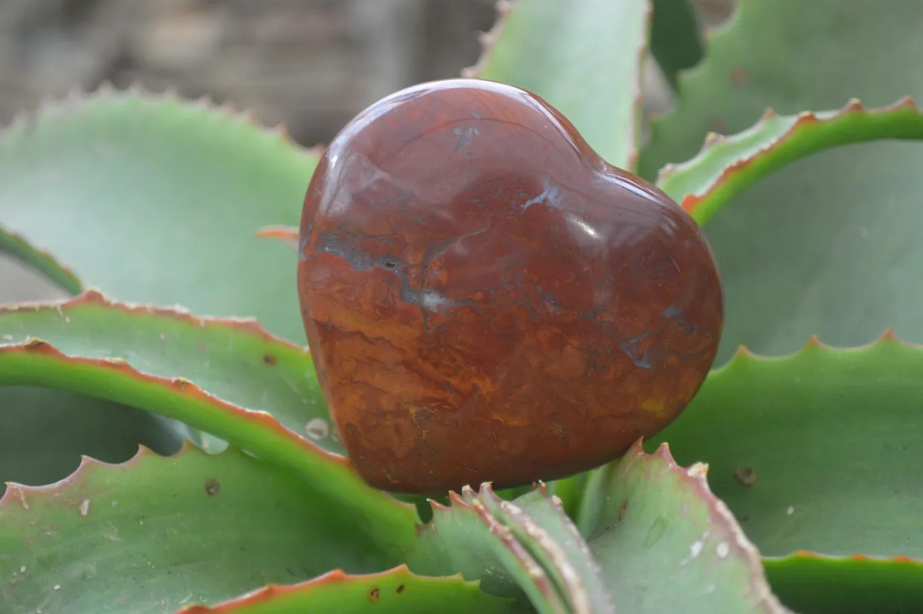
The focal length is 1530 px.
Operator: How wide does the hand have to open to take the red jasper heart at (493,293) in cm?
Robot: 7.8 cm
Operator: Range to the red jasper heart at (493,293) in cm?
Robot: 27.1 cm
